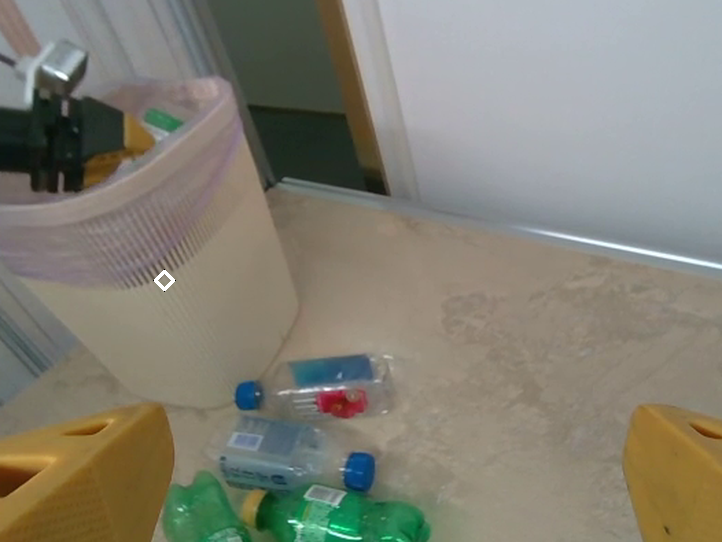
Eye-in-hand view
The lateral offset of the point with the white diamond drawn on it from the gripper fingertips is 0.205 meters to the left.
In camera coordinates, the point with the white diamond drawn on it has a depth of 0.473 meters.
